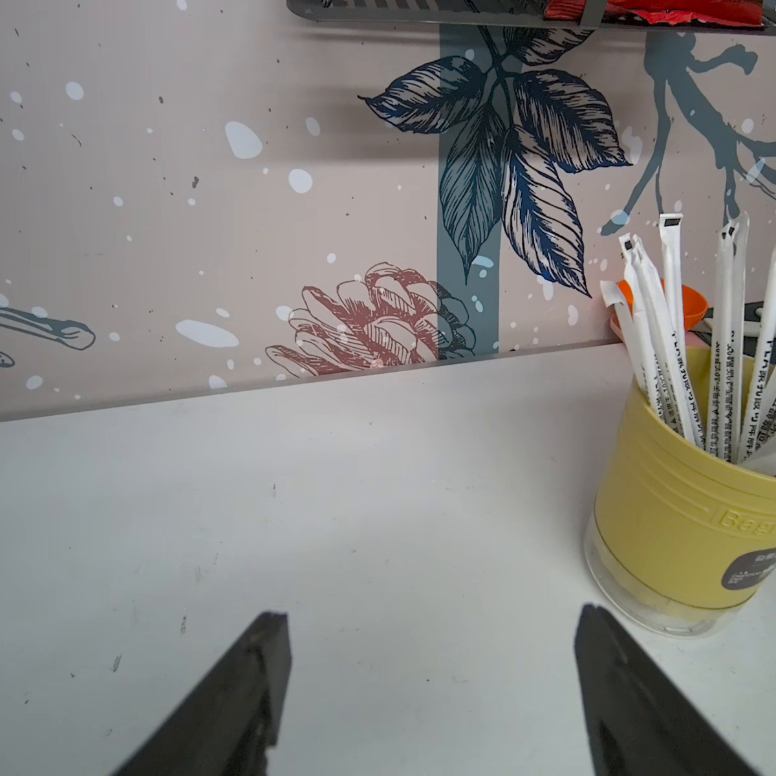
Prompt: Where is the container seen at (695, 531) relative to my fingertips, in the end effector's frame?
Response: 14.4 cm right, 8.9 cm down, 11.5 cm forward.

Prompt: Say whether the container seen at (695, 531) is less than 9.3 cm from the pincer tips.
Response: No.

